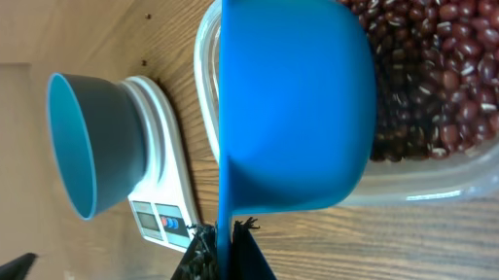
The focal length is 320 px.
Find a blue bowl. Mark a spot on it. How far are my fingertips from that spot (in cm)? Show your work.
Where the fingertips would meet: pixel (231, 242), depth: about 9.5 cm
Blue bowl: pixel (94, 127), depth: about 29.6 cm
Forward = object depth - fingertip depth = 29.6 - 9.5 = 20.1 cm
Right of the fingertips: about -12.8 cm
Down from the fingertips: about -3.4 cm
Distance = sqrt(forward^2 + right^2 + down^2) = sqrt(20.1^2 + (-12.8)^2 + (-3.4)^2) = 24.1 cm
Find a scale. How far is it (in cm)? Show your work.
Position in the image: (161, 202)
Opposite edges: (133, 77), (172, 247)
Size in pixels = sqrt((172 - 133)^2 + (247 - 77)^2) = 174 px
Real size: about 21.5 cm
Distance from the camera = focal length * real size / size in pixels = 320 * 21.5 / 174 = 39.5 cm
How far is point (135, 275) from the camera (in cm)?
55.5
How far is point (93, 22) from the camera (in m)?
0.516
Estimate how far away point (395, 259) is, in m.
0.196
